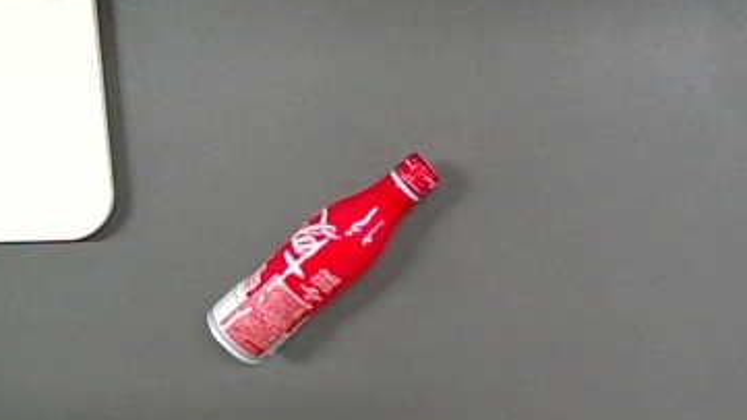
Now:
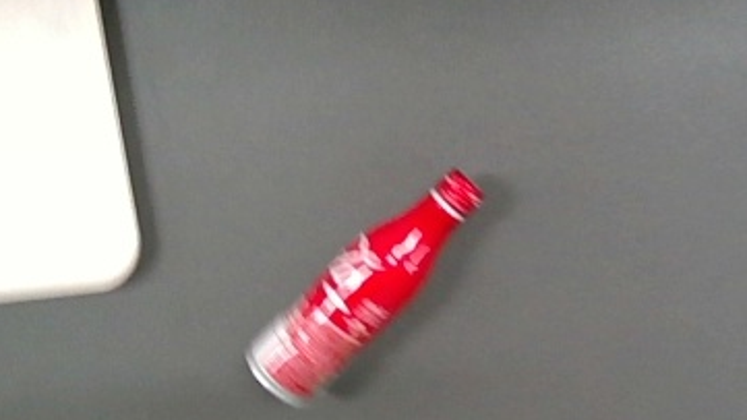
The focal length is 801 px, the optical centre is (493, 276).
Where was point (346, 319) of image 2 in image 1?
[302, 286]
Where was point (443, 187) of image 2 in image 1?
[402, 169]
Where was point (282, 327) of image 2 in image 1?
[242, 290]
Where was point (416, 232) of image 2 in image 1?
[375, 210]
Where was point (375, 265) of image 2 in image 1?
[334, 237]
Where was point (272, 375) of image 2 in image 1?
[228, 333]
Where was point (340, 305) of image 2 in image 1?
[297, 272]
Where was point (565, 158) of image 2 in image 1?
[519, 151]
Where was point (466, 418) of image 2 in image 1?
[410, 389]
